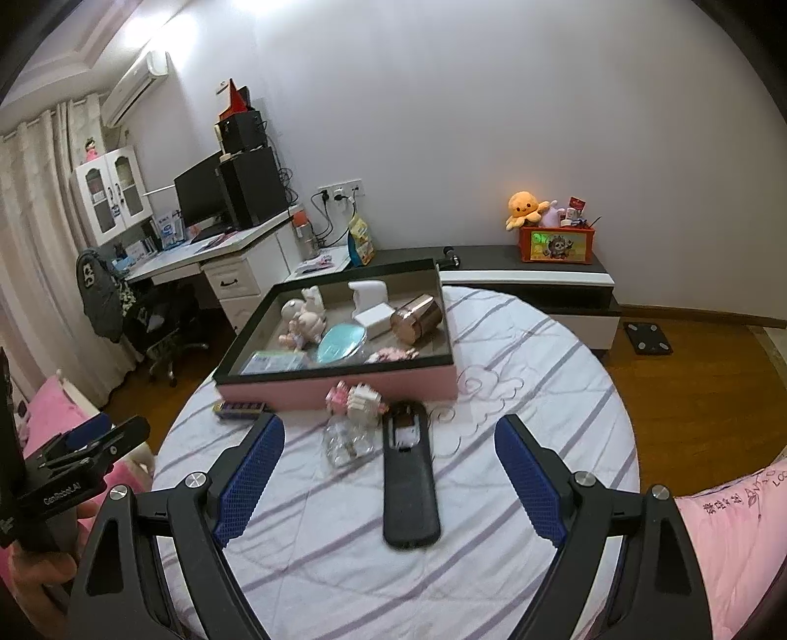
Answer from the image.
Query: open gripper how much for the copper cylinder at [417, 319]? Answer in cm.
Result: 4.4 centimeters.
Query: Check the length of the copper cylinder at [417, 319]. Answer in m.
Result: 0.066 meters.
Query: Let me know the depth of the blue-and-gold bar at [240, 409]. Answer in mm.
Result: 323 millimeters.
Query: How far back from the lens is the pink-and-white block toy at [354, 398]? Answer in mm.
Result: 277 millimeters.
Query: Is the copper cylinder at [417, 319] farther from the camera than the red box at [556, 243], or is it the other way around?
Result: The red box.
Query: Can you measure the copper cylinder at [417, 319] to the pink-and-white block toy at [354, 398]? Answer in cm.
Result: 13.2 centimeters.
